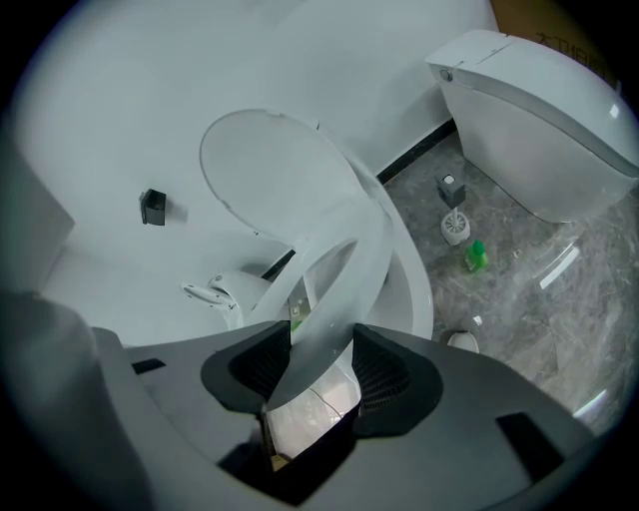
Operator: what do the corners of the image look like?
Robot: dark, with heavy vignetting
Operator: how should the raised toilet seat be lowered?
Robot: keep a steady grip on it and swing it down slowly on its hinge so it doesn't slam.
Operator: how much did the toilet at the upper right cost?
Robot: i can't tell its price from a photo.
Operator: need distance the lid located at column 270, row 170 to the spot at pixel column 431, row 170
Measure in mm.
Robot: Roughly 773 mm in a straight line.
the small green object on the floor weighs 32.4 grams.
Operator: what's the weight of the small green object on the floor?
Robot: 32.4 grams
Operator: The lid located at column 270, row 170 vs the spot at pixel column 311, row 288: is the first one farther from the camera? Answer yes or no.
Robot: no
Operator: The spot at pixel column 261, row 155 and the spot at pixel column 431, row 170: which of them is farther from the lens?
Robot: The spot at pixel column 431, row 170.
